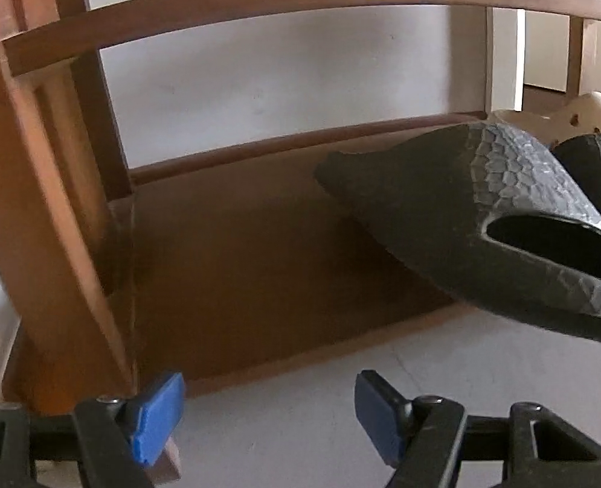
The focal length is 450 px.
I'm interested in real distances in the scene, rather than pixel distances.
Measure the straight-line distance from point (192, 136) to point (453, 17).

39.6 centimeters

What depth would a depth sensor at the camera report for point (341, 455)?

28.7 centimeters

distance point (283, 472) and point (444, 60)

55.9 centimeters

How far does point (520, 88) lie from the point of view of this shot?

61.4 centimeters

What's the camera's distance to point (253, 162)?

49.1 centimeters

At what distance from the camera does point (283, 472) appear?

27.9 centimeters

